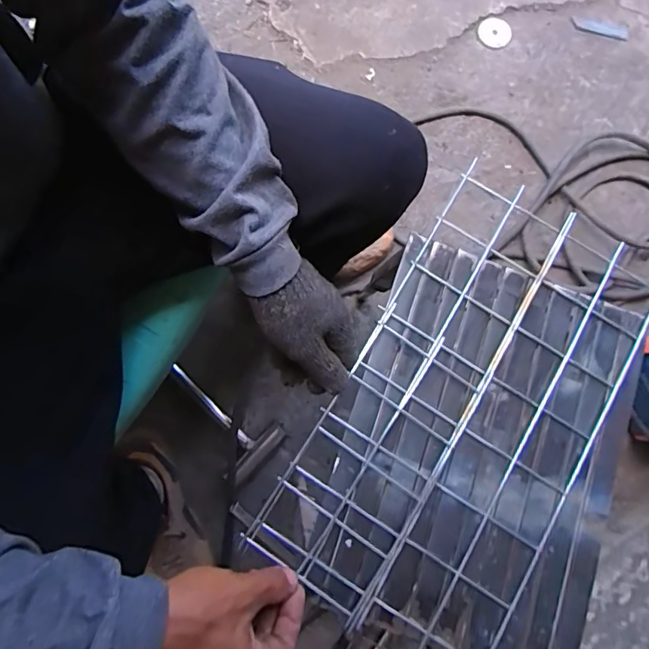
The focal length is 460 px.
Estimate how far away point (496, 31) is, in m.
0.967
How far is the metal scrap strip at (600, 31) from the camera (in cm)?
98.4
